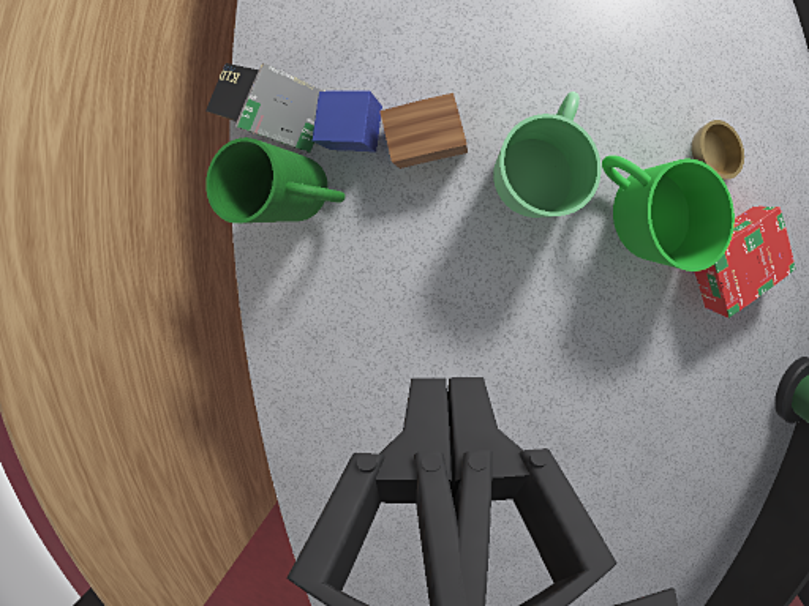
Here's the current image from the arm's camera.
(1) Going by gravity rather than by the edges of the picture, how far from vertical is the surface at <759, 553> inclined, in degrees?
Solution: 0 degrees
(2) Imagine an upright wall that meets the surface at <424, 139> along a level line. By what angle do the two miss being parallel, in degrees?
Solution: 90 degrees
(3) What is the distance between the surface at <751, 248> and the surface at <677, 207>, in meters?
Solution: 0.089 meters
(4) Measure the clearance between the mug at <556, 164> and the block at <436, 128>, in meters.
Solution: 0.028 meters
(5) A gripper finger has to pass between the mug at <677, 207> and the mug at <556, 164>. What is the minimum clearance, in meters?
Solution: 0.017 meters
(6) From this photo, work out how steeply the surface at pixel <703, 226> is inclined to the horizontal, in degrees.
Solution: 90 degrees
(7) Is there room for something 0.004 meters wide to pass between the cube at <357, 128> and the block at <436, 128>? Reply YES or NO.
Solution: YES
